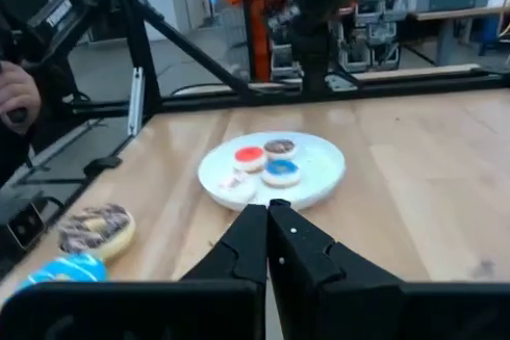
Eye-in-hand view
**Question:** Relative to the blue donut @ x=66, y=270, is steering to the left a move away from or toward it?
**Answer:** toward

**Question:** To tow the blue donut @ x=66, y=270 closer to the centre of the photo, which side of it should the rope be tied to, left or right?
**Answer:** right

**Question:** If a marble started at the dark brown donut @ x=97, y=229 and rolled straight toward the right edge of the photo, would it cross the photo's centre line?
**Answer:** yes

